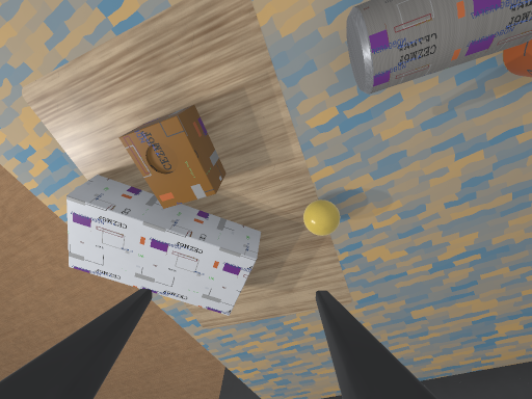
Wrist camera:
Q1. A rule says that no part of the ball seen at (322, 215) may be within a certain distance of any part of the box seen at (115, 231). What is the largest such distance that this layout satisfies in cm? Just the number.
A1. 6.4

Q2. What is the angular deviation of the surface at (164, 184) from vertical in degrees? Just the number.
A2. 90

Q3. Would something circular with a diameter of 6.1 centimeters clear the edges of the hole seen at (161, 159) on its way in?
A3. No.

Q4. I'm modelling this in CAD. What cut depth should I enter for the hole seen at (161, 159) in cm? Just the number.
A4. 0.4

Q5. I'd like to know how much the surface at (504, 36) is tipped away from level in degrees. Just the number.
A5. 37

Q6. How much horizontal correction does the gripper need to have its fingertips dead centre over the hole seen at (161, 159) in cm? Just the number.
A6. 9.9

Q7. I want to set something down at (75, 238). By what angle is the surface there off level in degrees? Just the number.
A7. 0

